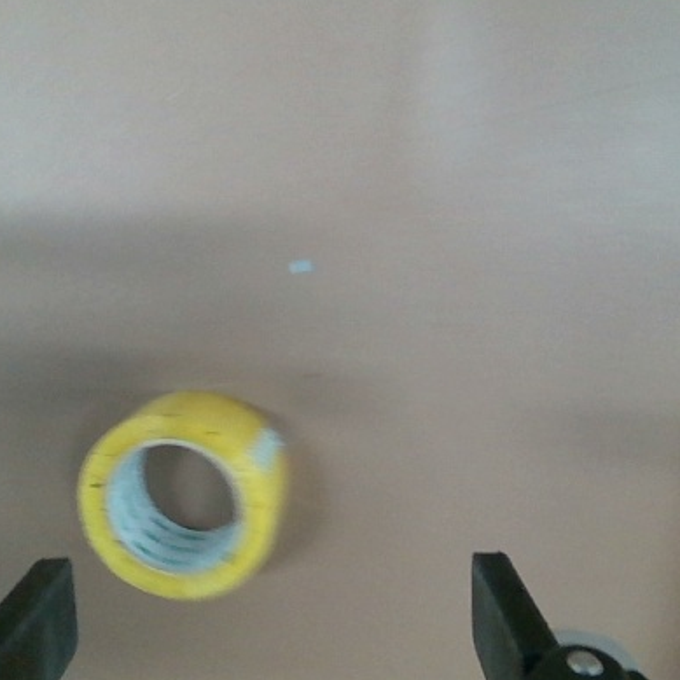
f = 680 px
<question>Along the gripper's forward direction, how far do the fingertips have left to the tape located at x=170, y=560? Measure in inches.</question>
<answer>Ignoring sideways offset, the tape located at x=170, y=560 is ahead of the fingertips along the tool axis by 8.4in.</answer>
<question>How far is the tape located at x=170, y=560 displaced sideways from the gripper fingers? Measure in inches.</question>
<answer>The horizontal offset in the image from the tool tip to the tape located at x=170, y=560 is 2.9in left.</answer>
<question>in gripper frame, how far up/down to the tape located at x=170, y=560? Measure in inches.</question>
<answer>The TCP, moving up or down in the gripper's frame to center on the tape located at x=170, y=560, needs to go 4.1in down.</answer>
